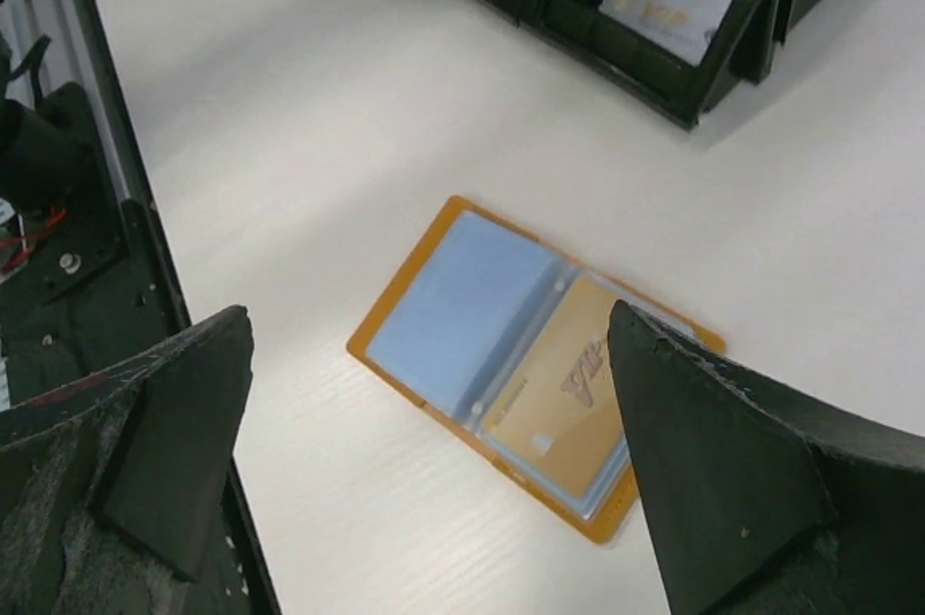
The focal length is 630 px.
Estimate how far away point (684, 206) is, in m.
0.312
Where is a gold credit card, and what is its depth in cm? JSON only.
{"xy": [569, 382], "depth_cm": 28.4}
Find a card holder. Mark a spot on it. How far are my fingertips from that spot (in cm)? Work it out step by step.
Where the fingertips would meet: at (432, 319), depth ≈ 14.9 cm
Card holder: at (416, 326), depth ≈ 32.3 cm
Forward = object depth − fingertip depth = 32.3 − 14.9 = 17.4 cm
Right of the fingertips ≈ -1.2 cm
Down from the fingertips ≈ 2.7 cm
Distance = √(forward² + right² + down²) = √(17.4² + (-1.2)² + 2.7²) = 17.6 cm
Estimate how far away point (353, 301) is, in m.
0.349
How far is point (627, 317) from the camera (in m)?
0.137
